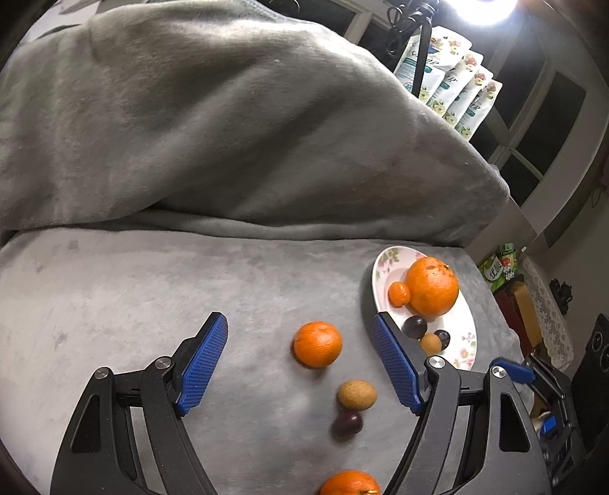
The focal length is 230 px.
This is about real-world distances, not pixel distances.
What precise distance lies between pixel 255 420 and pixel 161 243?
16.8 centimetres

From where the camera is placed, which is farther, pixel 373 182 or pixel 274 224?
pixel 274 224

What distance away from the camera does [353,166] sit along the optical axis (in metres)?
0.212

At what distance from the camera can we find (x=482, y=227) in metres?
0.419

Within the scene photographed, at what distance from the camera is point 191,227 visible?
0.212 metres

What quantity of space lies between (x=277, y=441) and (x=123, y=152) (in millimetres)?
238

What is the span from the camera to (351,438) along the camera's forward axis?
13.8cm

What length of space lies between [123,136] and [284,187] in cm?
15.7

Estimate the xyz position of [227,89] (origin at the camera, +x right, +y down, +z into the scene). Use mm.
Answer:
(-49, -111, 124)

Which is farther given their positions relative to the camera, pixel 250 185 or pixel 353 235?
pixel 353 235

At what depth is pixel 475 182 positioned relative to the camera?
0.966 ft

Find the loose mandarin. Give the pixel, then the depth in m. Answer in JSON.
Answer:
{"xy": [318, 344], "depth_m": 0.159}

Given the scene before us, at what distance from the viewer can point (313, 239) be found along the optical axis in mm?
281

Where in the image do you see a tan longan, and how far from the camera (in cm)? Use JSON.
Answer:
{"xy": [357, 395], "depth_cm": 14.7}

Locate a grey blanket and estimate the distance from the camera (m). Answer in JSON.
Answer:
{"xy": [152, 289], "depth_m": 0.159}

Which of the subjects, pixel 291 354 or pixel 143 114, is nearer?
pixel 143 114

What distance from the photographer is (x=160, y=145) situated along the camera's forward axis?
135 mm

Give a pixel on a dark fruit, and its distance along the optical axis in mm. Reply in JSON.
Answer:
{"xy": [346, 424], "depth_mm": 133}

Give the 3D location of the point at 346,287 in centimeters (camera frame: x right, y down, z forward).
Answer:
(4.9, 3.6, 24.1)

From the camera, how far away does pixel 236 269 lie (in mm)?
205

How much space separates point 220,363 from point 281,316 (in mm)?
66
